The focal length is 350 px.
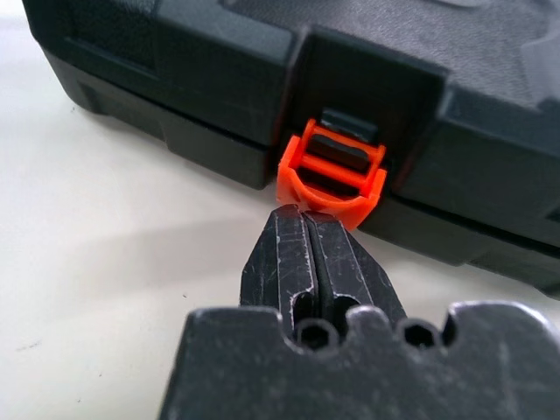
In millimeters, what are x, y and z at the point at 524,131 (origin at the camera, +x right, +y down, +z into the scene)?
(57, -17, 78)

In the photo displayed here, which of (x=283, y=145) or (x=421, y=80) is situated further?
(x=283, y=145)

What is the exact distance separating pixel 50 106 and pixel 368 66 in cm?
12.6

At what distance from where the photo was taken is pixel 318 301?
6.4cm

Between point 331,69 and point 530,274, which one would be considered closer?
point 331,69

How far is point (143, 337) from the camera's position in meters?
0.097

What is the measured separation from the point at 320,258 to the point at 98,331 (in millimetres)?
69

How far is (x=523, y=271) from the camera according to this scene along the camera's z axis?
0.111 metres

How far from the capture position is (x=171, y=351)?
96mm

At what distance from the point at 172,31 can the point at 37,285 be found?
0.268 feet

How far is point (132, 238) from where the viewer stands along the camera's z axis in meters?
0.113

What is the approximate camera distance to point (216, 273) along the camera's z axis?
0.110 metres

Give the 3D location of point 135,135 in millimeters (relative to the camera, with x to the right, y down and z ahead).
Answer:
(-56, -29, 136)

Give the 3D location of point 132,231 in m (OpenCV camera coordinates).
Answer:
(-0.048, 0.008, 0.114)

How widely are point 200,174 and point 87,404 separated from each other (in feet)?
0.259

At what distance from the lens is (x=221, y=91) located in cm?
9.4

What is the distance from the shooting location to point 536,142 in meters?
0.077

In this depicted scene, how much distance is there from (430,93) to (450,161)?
0.057ft

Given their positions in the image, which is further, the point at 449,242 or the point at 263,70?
the point at 449,242

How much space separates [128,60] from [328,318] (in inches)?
3.57

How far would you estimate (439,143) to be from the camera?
0.083m
